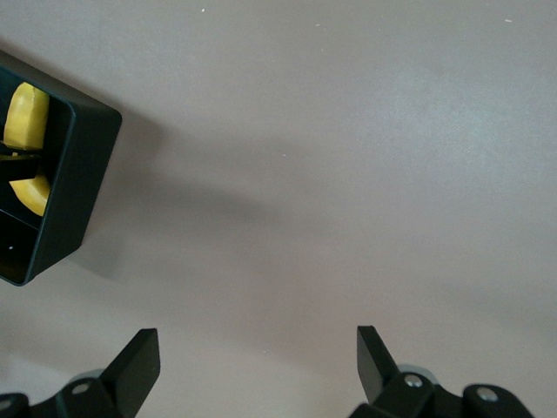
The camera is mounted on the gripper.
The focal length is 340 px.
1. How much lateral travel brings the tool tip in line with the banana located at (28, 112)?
left: 0.297 m
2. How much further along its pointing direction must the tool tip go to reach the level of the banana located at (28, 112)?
0.268 m
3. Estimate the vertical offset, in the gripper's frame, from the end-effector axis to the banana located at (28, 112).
up: 0.150 m
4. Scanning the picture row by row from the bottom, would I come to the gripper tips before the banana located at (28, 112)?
yes
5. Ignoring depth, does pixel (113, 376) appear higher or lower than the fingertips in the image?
lower
